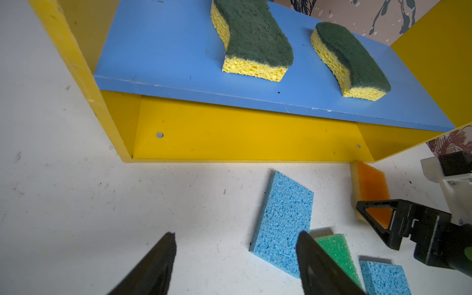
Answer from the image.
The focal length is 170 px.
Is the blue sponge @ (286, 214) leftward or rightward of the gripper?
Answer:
Right, no doubt.
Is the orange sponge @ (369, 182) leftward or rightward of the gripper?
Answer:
Right, no doubt.
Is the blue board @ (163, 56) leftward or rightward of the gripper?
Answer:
Left, no doubt.
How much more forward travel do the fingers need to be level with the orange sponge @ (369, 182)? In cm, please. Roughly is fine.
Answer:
20cm or so.
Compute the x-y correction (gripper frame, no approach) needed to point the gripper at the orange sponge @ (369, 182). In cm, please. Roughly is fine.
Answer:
Move 28cm right and 13cm down.
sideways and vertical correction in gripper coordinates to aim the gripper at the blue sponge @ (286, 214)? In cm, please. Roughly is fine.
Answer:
Shift 8cm right and 11cm down.
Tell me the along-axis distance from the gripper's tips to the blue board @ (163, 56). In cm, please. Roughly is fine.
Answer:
Something like 9cm.
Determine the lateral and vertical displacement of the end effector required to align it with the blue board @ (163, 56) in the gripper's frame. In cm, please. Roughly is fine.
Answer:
It's 6cm left and 9cm up.
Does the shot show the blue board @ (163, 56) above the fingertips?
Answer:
Yes.
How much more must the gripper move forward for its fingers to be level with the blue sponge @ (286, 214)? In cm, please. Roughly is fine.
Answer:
Approx. 12cm.
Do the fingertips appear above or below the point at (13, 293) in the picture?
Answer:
The fingertips appear above the point at (13, 293) in the picture.
